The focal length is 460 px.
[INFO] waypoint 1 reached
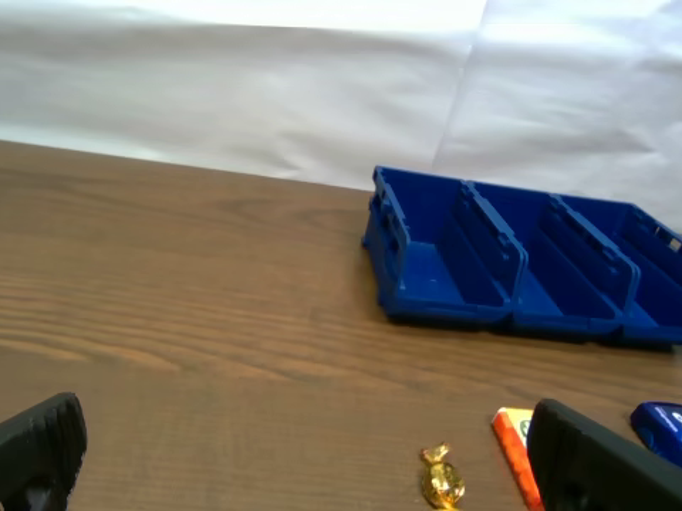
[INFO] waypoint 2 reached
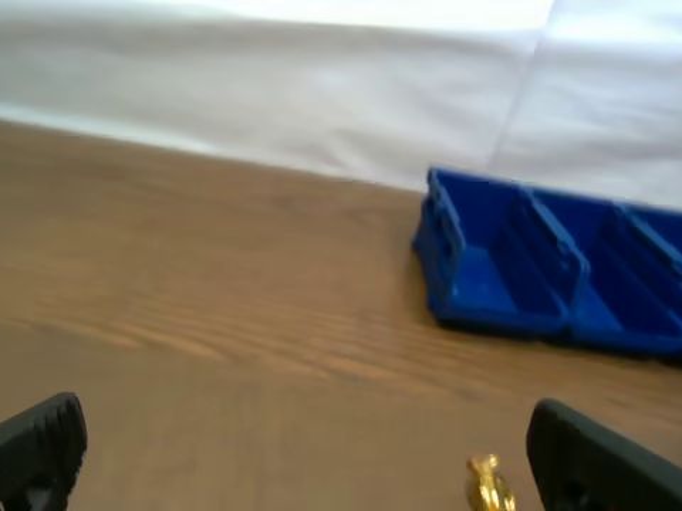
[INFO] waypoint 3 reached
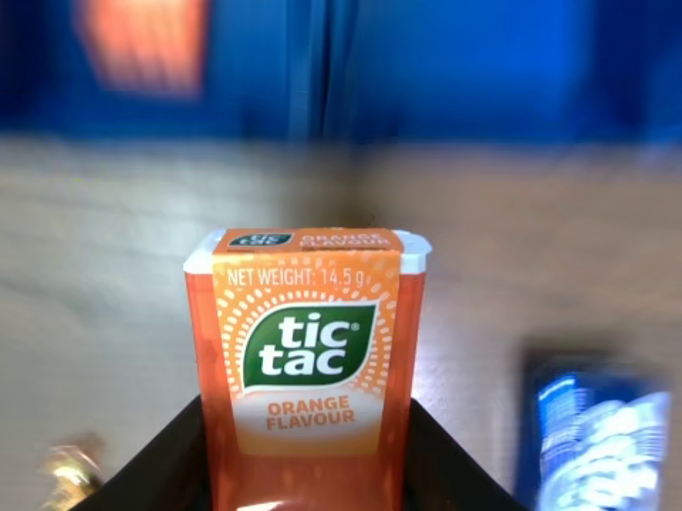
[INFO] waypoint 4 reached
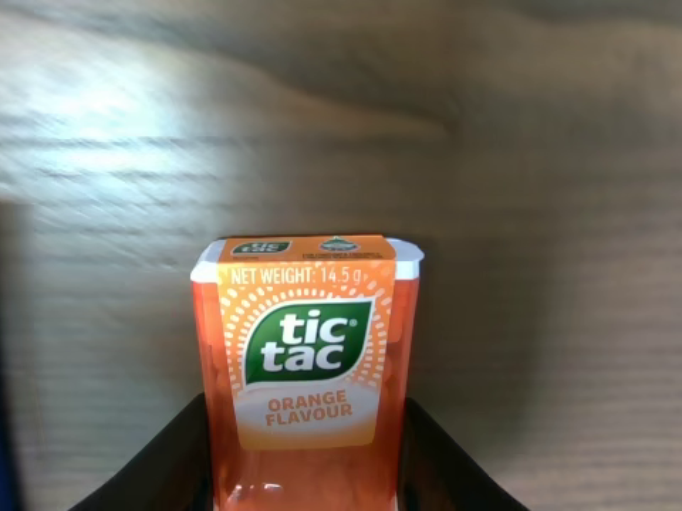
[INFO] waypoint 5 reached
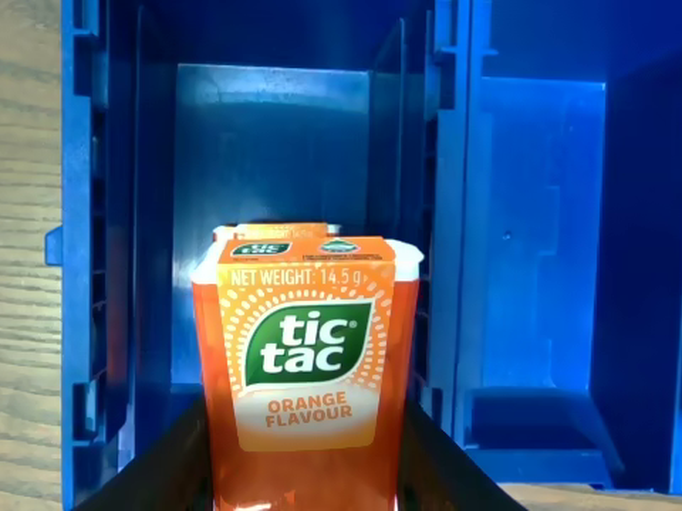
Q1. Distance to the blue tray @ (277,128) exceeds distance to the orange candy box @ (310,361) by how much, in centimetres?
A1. 11.0cm

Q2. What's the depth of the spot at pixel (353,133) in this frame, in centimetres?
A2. 18.9cm

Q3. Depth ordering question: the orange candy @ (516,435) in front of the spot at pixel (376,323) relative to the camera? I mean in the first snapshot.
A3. yes

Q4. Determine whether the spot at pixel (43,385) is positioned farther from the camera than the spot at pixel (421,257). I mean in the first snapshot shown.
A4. no

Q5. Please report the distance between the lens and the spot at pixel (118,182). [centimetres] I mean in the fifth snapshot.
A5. 11.5cm

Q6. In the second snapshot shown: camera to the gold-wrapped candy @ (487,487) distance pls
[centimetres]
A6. 26.7cm

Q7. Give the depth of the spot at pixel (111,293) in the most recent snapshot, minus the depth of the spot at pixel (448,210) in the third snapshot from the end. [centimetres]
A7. -6.4cm

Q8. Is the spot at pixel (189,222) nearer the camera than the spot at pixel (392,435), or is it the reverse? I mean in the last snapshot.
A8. the spot at pixel (392,435)

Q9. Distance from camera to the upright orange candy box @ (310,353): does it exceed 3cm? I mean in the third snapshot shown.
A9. yes

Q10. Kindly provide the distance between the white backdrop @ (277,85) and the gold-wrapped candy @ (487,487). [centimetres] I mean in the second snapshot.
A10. 46.2cm

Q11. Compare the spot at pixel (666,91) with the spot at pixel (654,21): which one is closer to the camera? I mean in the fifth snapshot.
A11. the spot at pixel (654,21)

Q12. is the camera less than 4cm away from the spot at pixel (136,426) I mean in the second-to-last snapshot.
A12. no

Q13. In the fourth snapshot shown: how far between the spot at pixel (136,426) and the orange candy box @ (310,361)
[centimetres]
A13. 4.7cm

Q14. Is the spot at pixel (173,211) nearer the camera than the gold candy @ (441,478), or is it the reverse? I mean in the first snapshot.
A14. the gold candy @ (441,478)

